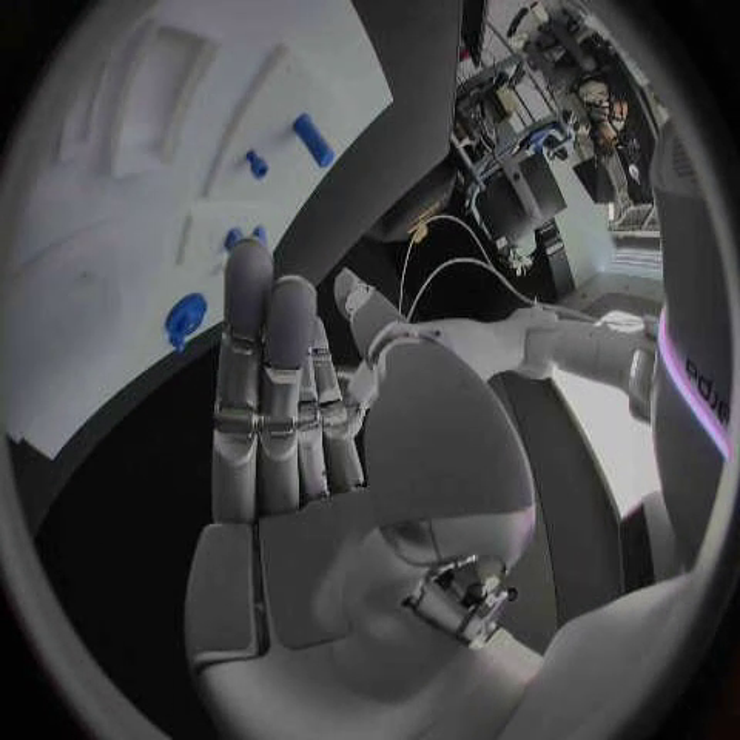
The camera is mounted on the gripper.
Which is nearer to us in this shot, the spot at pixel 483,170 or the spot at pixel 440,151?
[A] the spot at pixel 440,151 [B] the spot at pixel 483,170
A
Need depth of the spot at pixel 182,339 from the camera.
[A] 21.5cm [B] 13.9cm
A
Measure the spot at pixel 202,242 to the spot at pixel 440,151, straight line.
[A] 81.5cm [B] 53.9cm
B
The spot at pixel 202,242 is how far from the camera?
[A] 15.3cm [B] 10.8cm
A
